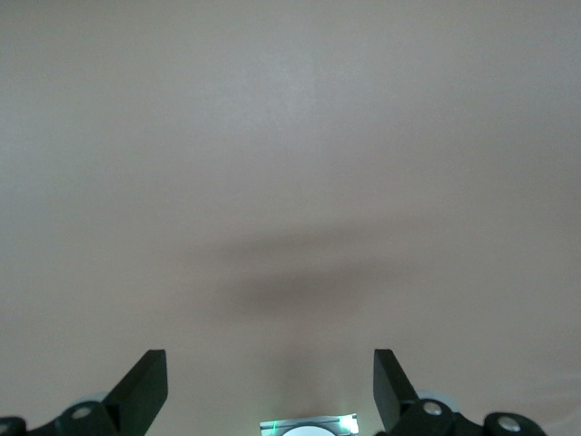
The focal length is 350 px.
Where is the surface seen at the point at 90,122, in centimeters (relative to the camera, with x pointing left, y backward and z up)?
(33.6, -57.7, 16.5)

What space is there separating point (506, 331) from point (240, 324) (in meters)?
0.488

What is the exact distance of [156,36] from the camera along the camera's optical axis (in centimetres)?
54.9

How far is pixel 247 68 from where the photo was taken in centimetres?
55.7

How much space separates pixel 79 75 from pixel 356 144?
0.462m

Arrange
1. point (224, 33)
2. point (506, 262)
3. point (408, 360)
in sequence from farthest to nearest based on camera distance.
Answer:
point (408, 360) > point (506, 262) > point (224, 33)

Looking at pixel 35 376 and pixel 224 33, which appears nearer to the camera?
pixel 224 33

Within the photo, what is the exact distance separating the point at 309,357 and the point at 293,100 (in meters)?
0.459

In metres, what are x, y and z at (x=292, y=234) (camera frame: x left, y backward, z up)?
(0.001, -0.611, -0.022)

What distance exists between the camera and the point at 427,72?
0.554 meters

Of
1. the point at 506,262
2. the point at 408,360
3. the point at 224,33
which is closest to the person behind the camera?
the point at 224,33

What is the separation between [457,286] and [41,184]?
747 millimetres

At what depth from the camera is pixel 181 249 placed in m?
0.619

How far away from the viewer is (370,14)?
538 millimetres

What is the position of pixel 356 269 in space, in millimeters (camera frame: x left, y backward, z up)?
(-111, -621, -83)

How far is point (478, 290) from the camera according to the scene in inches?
24.61

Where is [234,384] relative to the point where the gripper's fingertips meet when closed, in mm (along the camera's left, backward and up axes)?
(102, -507, -249)

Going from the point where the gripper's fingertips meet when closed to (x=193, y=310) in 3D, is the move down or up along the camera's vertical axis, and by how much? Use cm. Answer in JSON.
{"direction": "down", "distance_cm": 9.9}

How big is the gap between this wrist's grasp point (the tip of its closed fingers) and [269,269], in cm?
46.1

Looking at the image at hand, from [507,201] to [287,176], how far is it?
1.234 feet

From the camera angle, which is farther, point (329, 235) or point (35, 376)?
point (35, 376)

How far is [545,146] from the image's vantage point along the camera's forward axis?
0.573 meters

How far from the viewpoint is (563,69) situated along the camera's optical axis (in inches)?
21.63

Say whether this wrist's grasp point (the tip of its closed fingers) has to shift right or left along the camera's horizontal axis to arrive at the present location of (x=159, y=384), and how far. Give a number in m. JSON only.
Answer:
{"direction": "left", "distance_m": 0.045}

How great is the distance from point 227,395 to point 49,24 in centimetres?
70.5

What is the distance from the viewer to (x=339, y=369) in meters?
0.662
